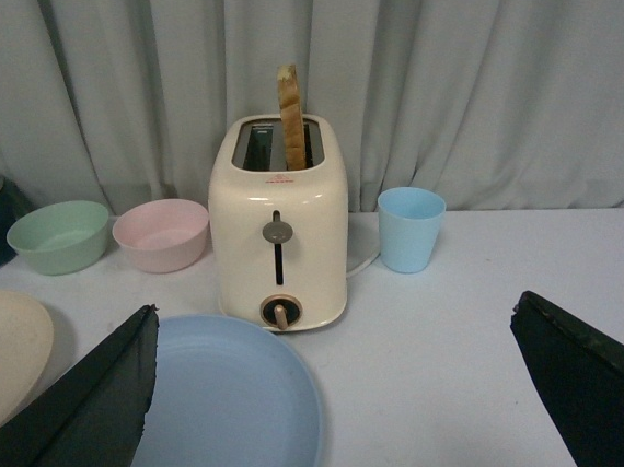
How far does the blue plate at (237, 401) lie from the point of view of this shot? 37.1 cm
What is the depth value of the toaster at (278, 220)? 36.4 cm
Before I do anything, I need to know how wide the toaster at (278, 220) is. 12.2 cm
